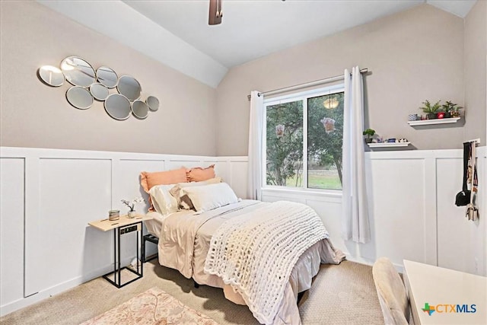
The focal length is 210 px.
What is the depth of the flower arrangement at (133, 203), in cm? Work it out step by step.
Edges: (121, 201), (144, 199)
Real size ~ 26.9 cm
Apparent size = sqrt((144 - 121)**2 + (201 - 199)**2) = 23 px
Depth = focal length * real size / apparent size = 210 * 26.9 / 23 = 245.6 cm
